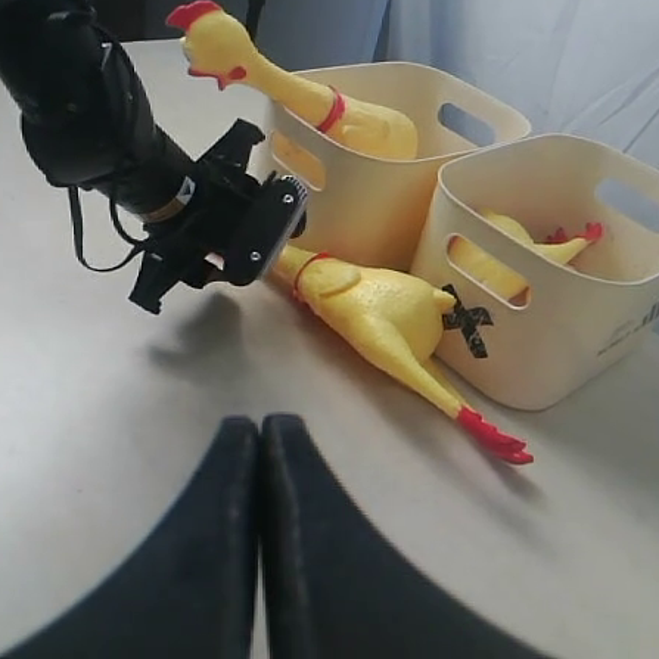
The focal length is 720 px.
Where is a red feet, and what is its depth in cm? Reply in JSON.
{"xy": [500, 444], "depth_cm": 49.0}
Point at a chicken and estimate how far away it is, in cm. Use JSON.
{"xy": [388, 313], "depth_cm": 54.1}
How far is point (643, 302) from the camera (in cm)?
54.6
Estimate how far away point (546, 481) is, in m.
0.528
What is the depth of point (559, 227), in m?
0.737
